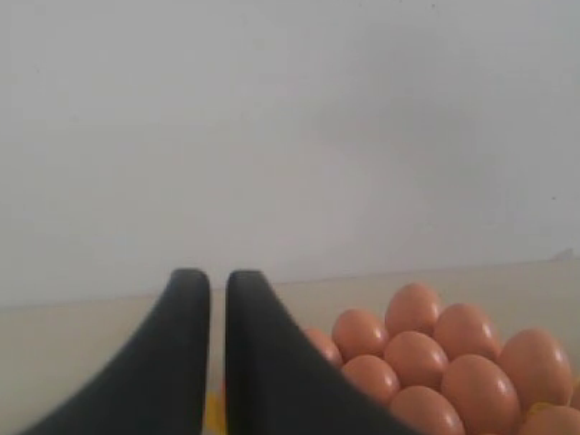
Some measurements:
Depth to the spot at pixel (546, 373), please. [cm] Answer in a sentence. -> In camera coordinates, the spot at pixel (546, 373) has a depth of 44.0 cm.
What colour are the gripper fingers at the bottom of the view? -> Dark grey or black
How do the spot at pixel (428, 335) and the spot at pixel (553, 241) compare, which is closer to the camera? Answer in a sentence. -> Between the spot at pixel (553, 241) and the spot at pixel (428, 335), the nearer to the camera turns out to be the spot at pixel (428, 335).
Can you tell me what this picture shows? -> Two dark, blurry gripper fingers reach over a pale surface beside a group of brown eggs, with a plain wall behind.
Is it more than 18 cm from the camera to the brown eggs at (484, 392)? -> Yep
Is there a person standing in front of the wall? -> No, there isn't.
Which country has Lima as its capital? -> Lima is the capital of Peru.
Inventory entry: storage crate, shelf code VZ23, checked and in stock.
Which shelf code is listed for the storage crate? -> VZ23
